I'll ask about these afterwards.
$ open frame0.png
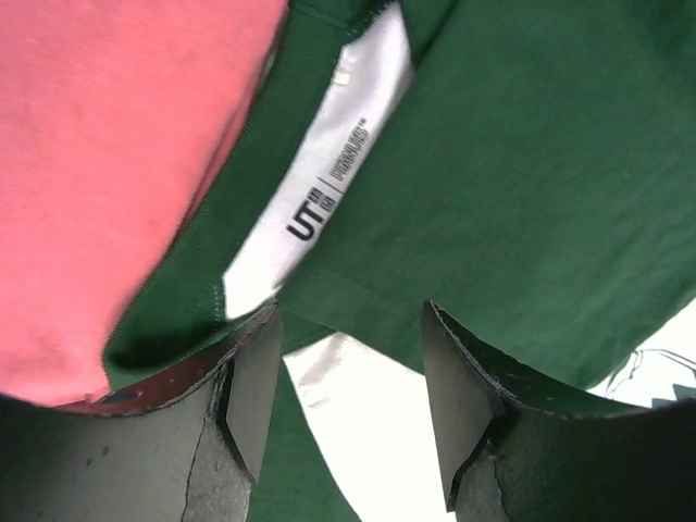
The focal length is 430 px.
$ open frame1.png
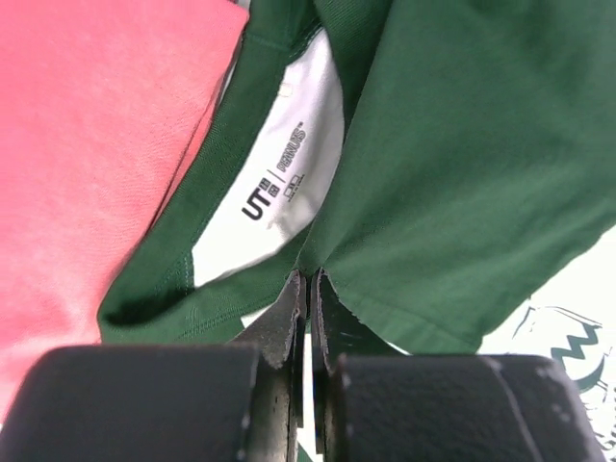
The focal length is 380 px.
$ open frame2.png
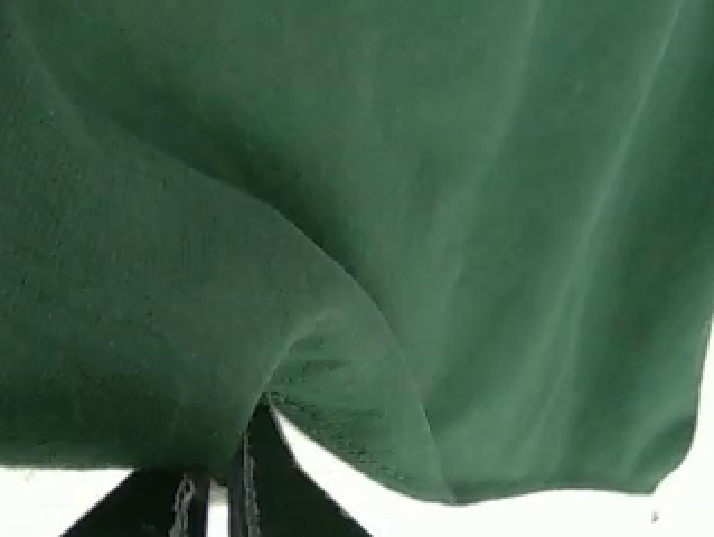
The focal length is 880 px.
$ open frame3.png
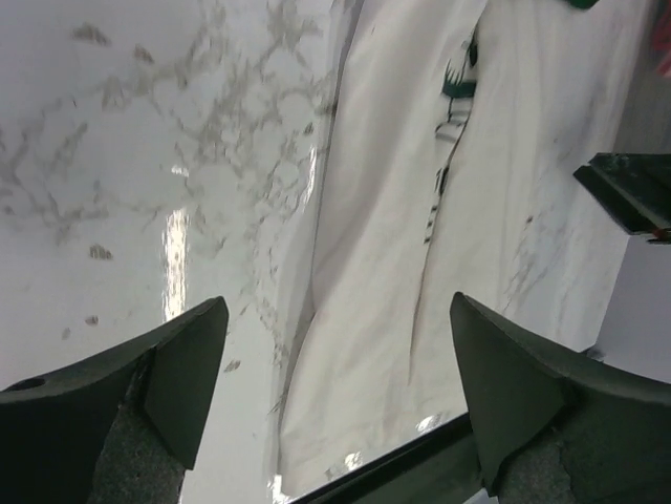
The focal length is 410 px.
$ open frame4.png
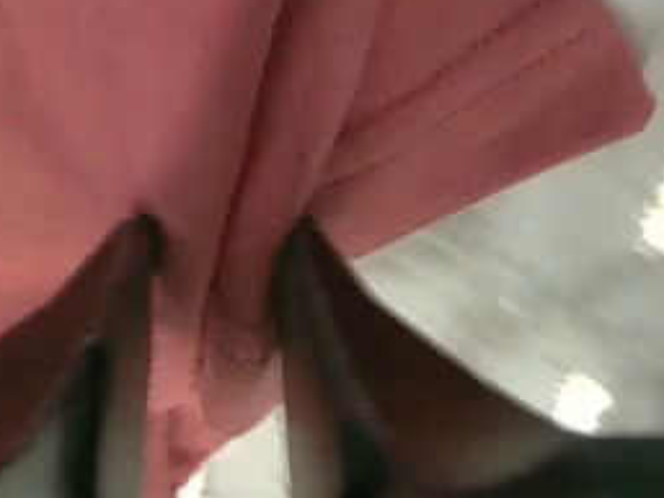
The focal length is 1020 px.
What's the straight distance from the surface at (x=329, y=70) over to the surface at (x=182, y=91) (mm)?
21 millimetres.
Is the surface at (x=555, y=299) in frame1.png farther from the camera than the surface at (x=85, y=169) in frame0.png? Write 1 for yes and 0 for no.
1
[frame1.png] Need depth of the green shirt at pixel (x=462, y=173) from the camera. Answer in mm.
200 millimetres.
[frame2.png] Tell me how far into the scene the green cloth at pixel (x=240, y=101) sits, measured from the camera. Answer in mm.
134 millimetres.
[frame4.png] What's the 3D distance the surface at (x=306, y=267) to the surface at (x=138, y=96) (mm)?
36 millimetres.
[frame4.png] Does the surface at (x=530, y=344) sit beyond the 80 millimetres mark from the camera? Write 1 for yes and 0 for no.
1
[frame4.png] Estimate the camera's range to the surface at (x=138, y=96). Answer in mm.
138 millimetres.
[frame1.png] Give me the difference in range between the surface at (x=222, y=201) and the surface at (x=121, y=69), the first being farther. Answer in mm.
42 millimetres.
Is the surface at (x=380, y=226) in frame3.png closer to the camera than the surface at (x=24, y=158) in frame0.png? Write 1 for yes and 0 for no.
0
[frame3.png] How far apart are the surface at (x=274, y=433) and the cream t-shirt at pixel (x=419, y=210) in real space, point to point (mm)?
197 millimetres.
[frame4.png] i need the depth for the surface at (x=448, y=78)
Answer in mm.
130 millimetres.
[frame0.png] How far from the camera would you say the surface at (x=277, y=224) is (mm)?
167 millimetres.
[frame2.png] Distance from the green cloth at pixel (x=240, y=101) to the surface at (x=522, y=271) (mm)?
104 millimetres.
